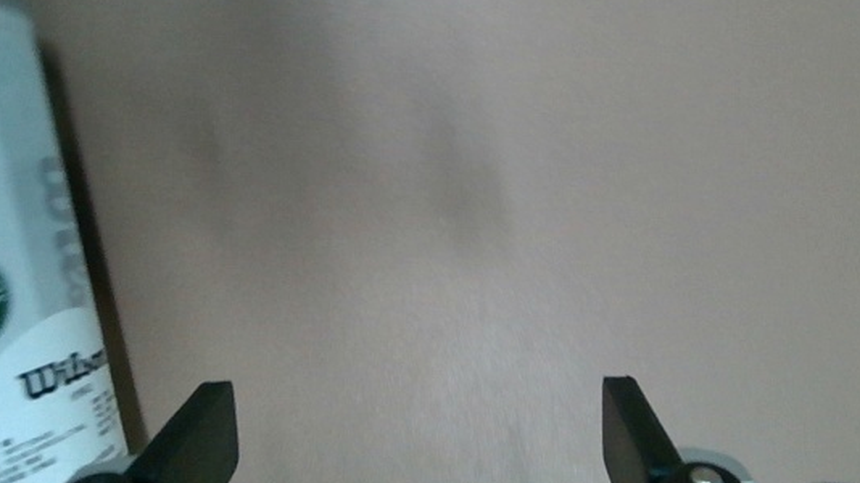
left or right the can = Left
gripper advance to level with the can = 23 mm
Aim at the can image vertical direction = Down
